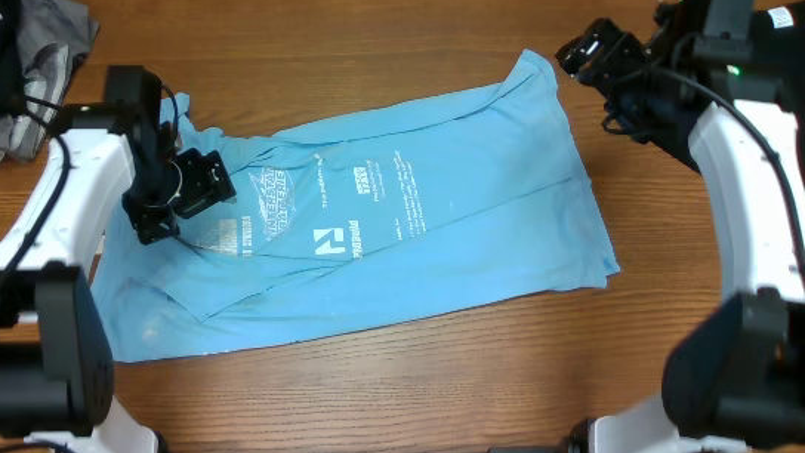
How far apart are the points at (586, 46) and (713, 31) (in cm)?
14.4
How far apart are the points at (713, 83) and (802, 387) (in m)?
0.24
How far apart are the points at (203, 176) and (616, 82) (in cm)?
46.2
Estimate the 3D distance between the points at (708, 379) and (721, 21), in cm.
32.3
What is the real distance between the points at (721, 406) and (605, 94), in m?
0.36
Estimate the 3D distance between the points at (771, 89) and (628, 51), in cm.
18.9
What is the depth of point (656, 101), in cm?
65.5
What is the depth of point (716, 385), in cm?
44.2
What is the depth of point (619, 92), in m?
0.71
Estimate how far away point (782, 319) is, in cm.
41.9
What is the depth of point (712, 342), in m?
0.45
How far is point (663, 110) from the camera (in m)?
0.65
